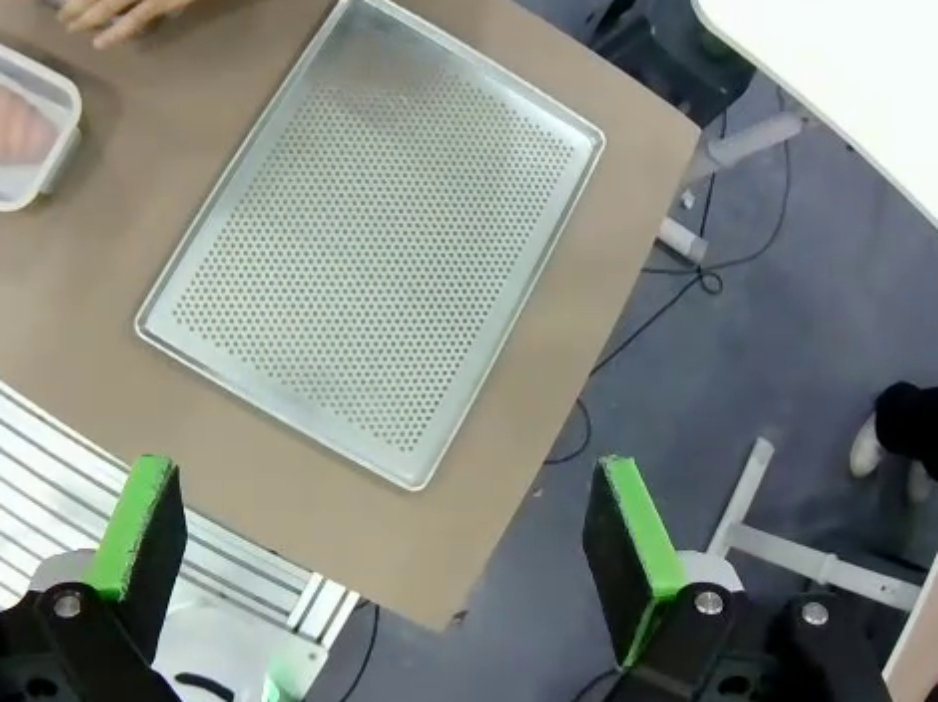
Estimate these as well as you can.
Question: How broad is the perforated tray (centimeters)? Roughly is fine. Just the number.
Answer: 31

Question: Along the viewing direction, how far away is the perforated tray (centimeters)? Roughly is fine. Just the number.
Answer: 67

